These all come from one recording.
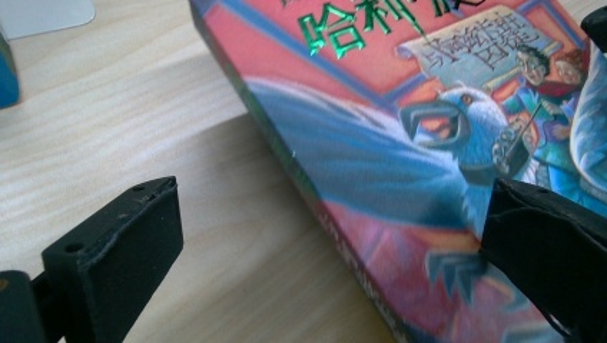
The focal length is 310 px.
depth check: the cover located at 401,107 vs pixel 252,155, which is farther pixel 252,155
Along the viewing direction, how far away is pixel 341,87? approximately 113 mm
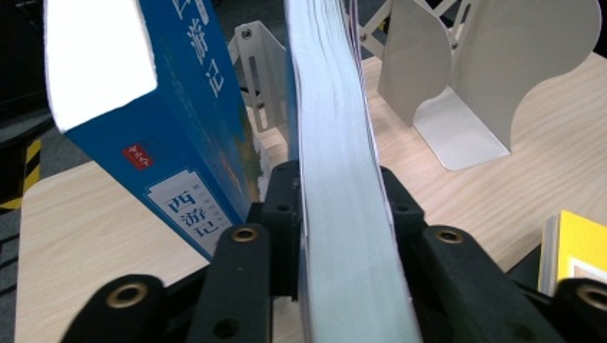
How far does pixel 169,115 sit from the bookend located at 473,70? approximately 400 mm
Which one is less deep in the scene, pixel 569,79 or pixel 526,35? pixel 526,35
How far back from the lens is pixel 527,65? approximately 312 mm
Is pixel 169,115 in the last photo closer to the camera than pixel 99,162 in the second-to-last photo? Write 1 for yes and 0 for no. 1
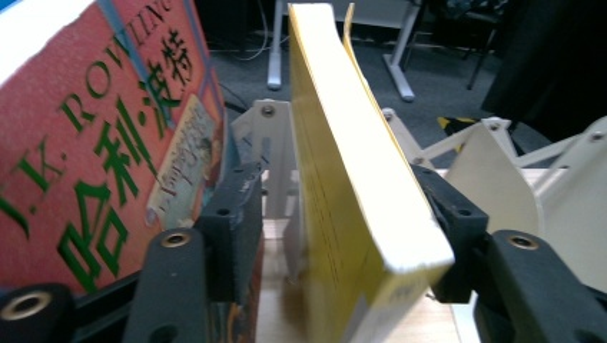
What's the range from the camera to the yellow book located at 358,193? approximately 65 mm
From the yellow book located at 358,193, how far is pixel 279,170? approximately 181 mm
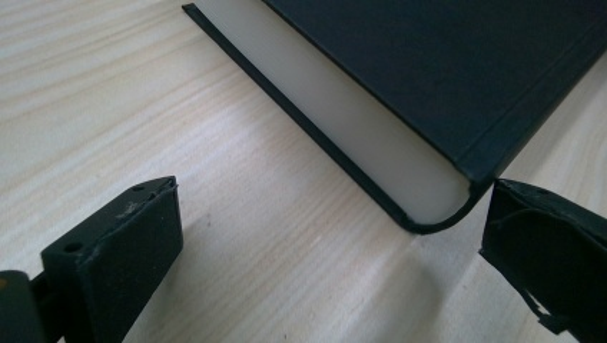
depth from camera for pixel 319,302 approximately 96 mm
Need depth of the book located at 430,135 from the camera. approximately 83 mm
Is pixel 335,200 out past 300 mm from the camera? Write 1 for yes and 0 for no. 0
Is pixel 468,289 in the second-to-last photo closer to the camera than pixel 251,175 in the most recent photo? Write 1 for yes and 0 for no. 1
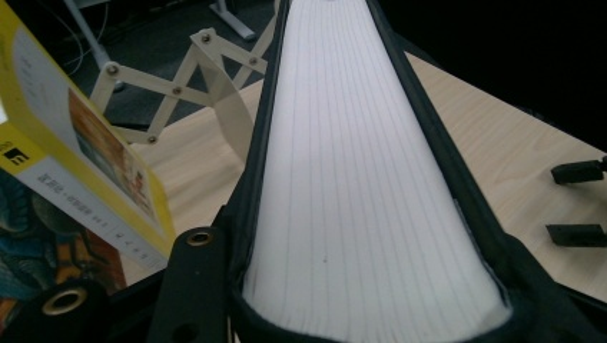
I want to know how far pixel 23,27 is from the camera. approximately 210 mm
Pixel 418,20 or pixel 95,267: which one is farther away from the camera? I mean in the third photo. pixel 418,20
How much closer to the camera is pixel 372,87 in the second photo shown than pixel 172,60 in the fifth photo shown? 1188 mm
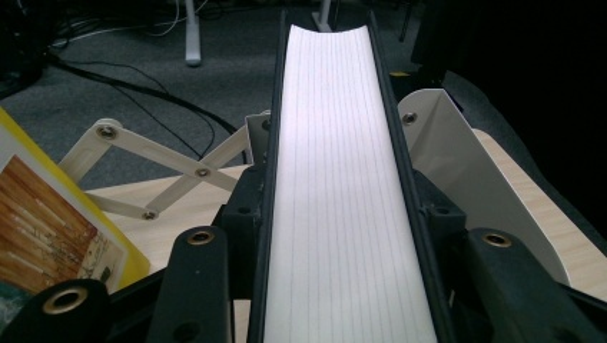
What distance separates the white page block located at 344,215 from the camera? approximately 84 mm
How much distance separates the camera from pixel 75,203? approximately 173 mm
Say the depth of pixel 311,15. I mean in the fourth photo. approximately 96 mm
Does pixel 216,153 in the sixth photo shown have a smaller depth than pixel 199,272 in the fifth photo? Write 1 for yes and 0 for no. 0
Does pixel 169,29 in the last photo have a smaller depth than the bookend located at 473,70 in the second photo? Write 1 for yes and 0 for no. 0
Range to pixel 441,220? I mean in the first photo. approximately 100 mm
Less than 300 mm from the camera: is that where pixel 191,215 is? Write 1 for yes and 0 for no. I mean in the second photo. 1
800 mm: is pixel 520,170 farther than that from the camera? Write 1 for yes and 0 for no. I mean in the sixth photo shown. 0
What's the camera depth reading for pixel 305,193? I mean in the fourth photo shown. approximately 114 mm
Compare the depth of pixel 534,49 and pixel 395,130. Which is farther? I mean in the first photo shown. pixel 534,49
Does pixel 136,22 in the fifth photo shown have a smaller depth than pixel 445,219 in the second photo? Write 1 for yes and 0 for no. 0
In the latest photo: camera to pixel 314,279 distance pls approximately 74 mm
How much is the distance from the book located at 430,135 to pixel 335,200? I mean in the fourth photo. approximately 44 mm
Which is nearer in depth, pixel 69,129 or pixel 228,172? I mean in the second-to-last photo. pixel 69,129
